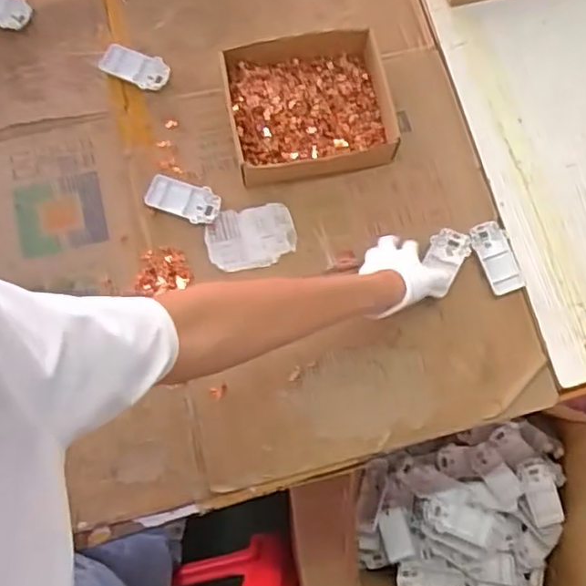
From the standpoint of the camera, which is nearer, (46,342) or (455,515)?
(46,342)

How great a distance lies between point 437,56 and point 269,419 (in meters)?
0.549

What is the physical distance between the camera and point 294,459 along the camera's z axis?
0.776 metres

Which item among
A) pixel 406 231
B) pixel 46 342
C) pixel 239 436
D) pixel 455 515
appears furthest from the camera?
pixel 455 515

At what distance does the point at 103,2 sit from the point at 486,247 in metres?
0.638

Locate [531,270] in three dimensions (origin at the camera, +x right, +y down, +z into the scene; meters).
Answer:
(0.311, -0.030, 0.843)

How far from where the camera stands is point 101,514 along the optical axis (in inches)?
29.39

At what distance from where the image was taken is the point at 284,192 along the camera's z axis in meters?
0.852

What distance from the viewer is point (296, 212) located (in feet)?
2.809

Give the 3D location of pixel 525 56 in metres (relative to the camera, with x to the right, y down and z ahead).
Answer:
(0.324, -0.331, 0.892)

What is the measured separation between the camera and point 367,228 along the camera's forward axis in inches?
33.65

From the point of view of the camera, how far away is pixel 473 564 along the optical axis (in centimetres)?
95.1

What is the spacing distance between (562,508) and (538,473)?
0.064 meters

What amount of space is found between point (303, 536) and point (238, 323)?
2.137 feet

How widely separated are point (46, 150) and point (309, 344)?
1.403ft

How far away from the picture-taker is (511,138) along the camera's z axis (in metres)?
0.885

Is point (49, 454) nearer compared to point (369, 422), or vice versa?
point (49, 454)

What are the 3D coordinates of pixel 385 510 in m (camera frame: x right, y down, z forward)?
(0.143, 0.335, 1.007)

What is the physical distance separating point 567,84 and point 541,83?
0.035 meters

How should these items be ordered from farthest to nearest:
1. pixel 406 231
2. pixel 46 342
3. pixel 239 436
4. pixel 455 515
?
pixel 455 515, pixel 406 231, pixel 239 436, pixel 46 342

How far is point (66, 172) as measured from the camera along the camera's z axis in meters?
0.841

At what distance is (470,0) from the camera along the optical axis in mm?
912
